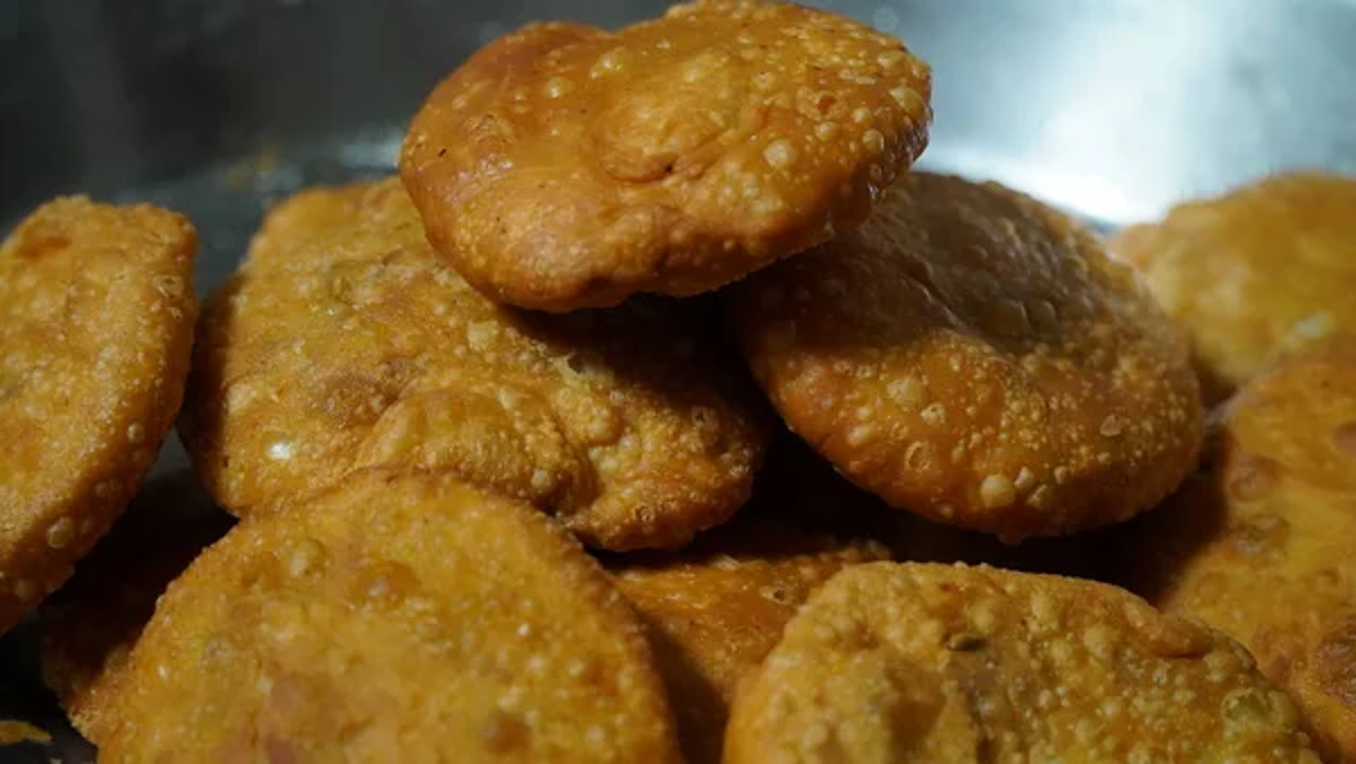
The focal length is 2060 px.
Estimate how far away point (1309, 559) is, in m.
0.30
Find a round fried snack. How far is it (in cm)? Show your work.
Position in the image: (459, 387)
Opposite edges: (202, 324), (762, 450)
Span in pixels = sqrt((762 - 202)^2 + (450 - 324)^2) = 574 px
Actual span ≈ 8.0 cm
Distance = focal length * actual span / span in pixels = 2060 * 8.0 / 574 = 28.7 cm
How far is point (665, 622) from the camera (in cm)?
27.3
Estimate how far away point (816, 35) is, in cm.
29.0
